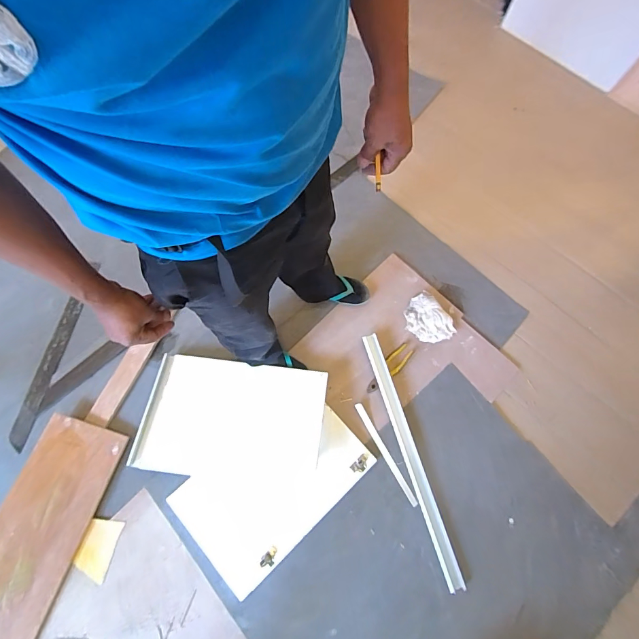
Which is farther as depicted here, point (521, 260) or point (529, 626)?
point (521, 260)

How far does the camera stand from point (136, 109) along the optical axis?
8.97 inches

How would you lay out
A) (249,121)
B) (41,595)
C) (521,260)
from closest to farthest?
(249,121) < (41,595) < (521,260)

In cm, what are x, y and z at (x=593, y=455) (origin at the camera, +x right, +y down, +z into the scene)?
(88.4, 43.9, 121.9)

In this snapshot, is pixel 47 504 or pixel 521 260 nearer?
pixel 47 504

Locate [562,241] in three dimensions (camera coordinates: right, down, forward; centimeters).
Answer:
(96.5, -30.9, 150.3)

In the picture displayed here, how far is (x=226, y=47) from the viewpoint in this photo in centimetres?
22.3

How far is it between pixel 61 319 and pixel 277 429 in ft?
2.694

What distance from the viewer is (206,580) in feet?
3.449

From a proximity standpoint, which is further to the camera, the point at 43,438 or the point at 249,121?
the point at 43,438

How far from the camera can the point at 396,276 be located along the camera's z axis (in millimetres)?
1361

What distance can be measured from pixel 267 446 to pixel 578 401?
1.039 metres

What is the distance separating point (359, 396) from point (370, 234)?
0.633 metres

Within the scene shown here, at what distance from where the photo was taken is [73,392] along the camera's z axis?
1.184 metres

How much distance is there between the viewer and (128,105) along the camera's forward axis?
223 millimetres

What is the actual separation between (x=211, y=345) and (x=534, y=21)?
1.904m

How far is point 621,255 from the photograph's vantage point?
1.476 meters

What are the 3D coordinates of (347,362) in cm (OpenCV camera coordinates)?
(9.1, 14.2, 124.4)

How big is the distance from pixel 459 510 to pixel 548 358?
592mm

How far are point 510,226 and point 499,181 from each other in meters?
0.213

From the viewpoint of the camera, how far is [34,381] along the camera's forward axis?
1195 mm

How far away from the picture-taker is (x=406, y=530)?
3.642 feet

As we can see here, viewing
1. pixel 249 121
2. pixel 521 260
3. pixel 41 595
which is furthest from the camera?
pixel 521 260
